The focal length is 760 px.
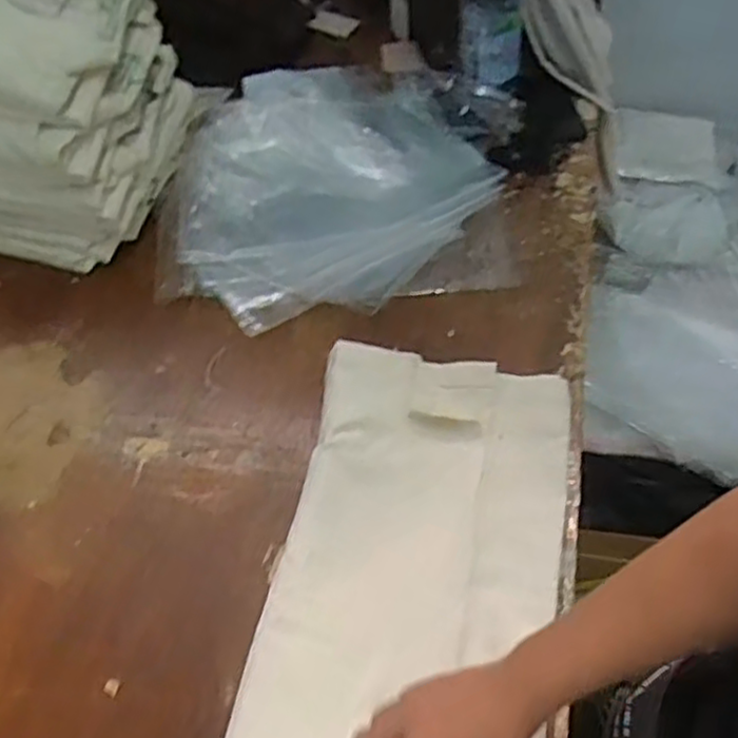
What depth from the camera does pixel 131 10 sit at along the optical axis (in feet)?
2.92

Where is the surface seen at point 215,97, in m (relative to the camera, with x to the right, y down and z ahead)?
(-0.202, -0.361, 1.075)

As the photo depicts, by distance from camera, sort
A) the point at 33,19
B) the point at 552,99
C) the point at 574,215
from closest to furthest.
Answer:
the point at 33,19 → the point at 574,215 → the point at 552,99

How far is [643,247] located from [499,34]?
52.1 cm

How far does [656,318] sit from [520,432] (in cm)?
68.3

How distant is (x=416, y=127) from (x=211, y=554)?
0.62m

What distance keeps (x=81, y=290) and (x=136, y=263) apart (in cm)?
7.0

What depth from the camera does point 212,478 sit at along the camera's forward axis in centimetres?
75.5

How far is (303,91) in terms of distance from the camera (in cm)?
108.0

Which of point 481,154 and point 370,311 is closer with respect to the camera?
point 370,311

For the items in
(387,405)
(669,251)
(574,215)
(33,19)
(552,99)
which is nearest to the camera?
(387,405)

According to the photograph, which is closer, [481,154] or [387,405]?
[387,405]

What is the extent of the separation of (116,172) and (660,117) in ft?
4.07

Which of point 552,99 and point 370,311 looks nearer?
point 370,311

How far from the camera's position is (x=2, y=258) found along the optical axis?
0.96 m

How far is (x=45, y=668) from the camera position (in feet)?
2.10

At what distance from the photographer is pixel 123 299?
2.953 ft

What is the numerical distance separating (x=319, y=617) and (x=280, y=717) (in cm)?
8.5

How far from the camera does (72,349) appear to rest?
0.86 metres

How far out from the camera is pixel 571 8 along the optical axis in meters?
1.11

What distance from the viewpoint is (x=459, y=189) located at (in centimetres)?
99.1

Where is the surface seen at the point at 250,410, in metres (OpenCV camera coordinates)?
(-0.122, 0.046, 0.806)

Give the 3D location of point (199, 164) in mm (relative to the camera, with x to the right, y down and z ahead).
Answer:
(-208, -251, 993)
